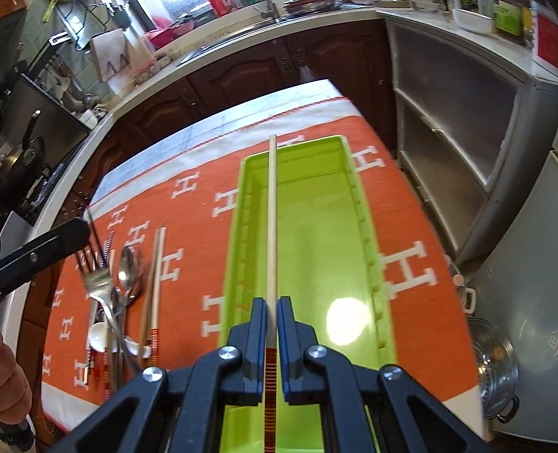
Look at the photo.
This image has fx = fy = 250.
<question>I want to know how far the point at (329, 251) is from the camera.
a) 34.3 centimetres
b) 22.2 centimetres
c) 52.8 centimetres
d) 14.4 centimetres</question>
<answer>b</answer>
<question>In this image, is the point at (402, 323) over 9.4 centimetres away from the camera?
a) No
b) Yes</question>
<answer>b</answer>
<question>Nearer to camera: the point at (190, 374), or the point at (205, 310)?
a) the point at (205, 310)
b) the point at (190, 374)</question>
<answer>b</answer>
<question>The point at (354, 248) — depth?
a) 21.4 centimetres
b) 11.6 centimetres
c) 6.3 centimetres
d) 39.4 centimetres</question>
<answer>a</answer>
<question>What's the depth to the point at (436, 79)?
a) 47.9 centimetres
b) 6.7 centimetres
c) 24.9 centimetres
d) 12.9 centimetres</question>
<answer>a</answer>
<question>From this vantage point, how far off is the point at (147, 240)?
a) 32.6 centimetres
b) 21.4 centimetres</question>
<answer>a</answer>
